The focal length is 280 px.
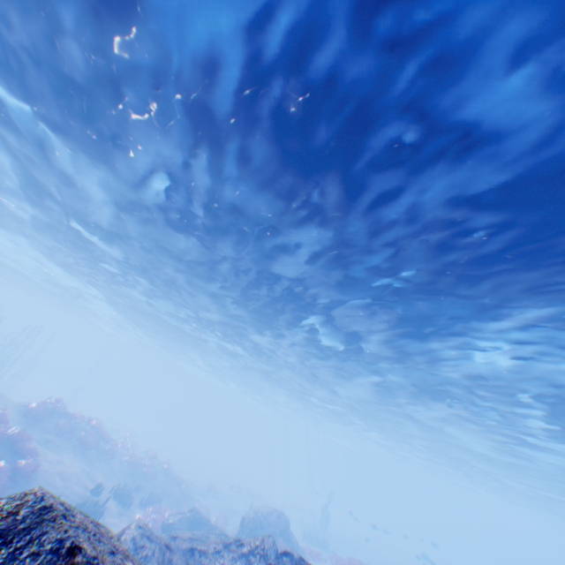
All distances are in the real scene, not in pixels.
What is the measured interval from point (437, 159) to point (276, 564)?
10.4 meters

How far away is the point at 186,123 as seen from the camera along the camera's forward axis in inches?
319

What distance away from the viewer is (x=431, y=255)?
8.88 metres

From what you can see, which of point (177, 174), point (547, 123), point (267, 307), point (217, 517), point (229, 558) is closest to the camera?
point (547, 123)

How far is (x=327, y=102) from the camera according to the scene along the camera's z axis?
20.6 feet

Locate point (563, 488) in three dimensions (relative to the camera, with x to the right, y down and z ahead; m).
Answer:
(27.09, 19.86, 27.22)

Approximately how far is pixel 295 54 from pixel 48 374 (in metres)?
99.5

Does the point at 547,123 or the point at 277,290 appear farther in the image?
the point at 277,290

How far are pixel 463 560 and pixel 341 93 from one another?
4138 inches

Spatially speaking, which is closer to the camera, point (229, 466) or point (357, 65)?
point (357, 65)

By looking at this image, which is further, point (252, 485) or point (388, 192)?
point (252, 485)

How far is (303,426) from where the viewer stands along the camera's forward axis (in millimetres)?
72250

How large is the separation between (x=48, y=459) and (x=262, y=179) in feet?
65.8

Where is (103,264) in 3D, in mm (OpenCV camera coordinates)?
(-13675, -1384, 21609)

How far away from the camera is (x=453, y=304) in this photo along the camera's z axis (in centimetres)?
1044

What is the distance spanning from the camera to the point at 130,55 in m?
7.04

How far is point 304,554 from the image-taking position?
18.5 m

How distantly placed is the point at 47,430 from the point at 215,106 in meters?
23.2

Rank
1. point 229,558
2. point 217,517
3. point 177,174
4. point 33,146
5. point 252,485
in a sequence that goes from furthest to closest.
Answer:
1. point 252,485
2. point 217,517
3. point 33,146
4. point 177,174
5. point 229,558

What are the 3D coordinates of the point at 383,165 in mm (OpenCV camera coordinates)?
(2509, -2903, 7012)

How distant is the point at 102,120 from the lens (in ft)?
30.2

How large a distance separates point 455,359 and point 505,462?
22.6 metres

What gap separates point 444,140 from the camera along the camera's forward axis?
606cm
